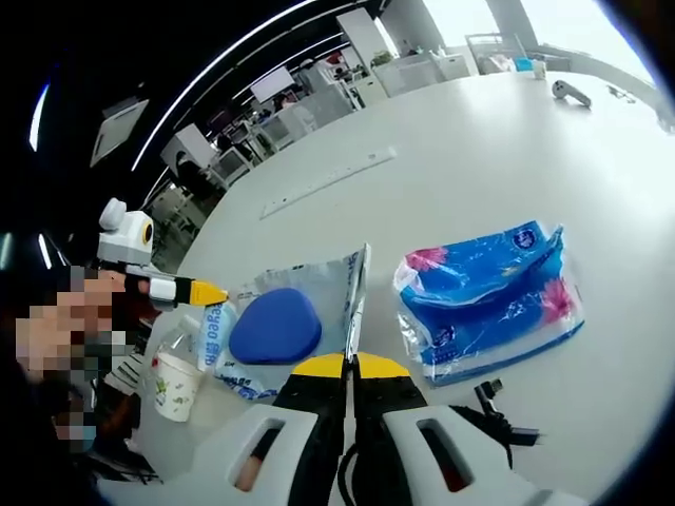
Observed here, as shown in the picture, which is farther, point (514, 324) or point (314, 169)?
point (314, 169)

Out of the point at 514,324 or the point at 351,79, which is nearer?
the point at 514,324

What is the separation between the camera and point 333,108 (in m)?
1.263

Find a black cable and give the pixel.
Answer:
[498,422]

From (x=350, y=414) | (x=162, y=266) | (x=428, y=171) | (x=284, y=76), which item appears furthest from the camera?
(x=162, y=266)

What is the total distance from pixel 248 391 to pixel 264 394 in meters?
0.019

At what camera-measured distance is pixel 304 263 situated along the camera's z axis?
11.02 inches

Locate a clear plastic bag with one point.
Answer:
(316,290)

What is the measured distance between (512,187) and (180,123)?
618.3 cm

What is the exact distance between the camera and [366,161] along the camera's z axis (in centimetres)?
39.1

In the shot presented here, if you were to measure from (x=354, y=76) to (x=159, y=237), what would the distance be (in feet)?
18.342

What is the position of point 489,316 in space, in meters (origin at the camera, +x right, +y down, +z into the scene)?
(0.098, 0.042, 0.127)

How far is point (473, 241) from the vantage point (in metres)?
0.171

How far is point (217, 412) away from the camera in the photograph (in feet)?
0.601

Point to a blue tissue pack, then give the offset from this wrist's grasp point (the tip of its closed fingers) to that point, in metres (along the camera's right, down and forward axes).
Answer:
(490, 295), offset (0.081, -0.030, -0.006)

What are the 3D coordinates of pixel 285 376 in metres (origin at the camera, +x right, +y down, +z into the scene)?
(-0.050, 0.096, 0.154)

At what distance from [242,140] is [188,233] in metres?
2.320

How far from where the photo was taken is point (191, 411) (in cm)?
19.8

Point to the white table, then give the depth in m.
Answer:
[475, 169], 0.242 m

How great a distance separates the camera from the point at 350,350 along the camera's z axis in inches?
4.40

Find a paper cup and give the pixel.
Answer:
(174, 385)

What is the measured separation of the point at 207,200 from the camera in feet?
9.865
